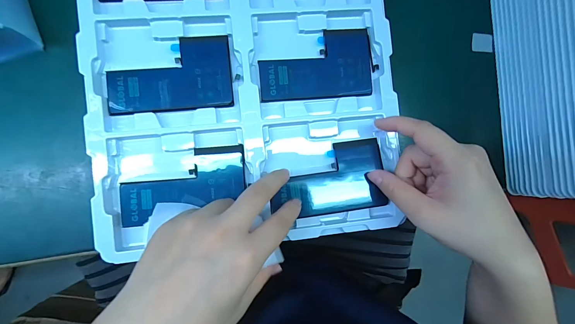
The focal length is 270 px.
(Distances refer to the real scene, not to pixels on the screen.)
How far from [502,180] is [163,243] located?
1.153 ft

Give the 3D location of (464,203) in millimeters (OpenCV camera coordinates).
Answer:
(128, 30, 197)

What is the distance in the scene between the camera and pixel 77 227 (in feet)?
0.844

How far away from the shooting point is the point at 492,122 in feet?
1.034

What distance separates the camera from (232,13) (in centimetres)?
24.8

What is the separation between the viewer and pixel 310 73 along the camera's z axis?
0.855 feet

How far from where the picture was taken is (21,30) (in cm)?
23.6

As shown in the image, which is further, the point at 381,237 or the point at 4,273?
the point at 4,273

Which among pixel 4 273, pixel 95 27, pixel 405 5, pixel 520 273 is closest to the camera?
pixel 520 273

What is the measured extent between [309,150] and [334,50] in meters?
0.100

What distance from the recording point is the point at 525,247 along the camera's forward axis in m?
0.206

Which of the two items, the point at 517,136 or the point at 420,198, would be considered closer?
the point at 420,198

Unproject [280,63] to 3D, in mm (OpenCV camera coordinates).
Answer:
(-6, -93, 258)

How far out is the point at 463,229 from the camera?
20.0cm

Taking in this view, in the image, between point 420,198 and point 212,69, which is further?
point 212,69

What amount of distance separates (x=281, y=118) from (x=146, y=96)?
123mm

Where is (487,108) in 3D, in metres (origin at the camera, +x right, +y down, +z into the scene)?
(0.237, -0.063, 0.321)

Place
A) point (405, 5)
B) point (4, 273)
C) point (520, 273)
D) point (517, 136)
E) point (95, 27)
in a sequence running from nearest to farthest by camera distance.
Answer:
point (520, 273)
point (95, 27)
point (517, 136)
point (405, 5)
point (4, 273)

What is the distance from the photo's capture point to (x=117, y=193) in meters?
0.240

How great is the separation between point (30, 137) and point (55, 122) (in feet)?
0.087

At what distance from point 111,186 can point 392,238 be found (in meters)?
0.358

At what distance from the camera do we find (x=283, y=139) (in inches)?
10.25

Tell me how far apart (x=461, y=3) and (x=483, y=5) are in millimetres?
31
